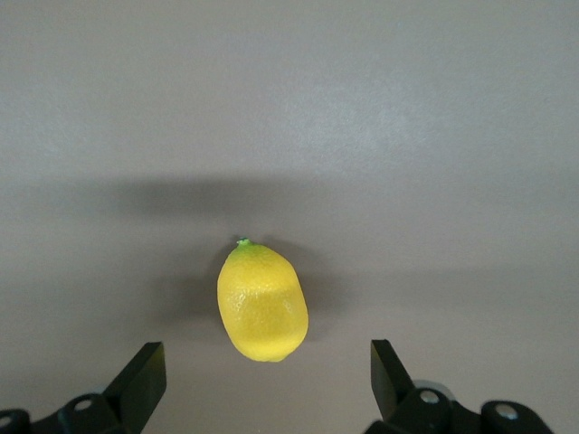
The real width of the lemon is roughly 5.8 cm.
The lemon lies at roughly 22.9 cm from the camera.
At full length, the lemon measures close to 9.0 cm.
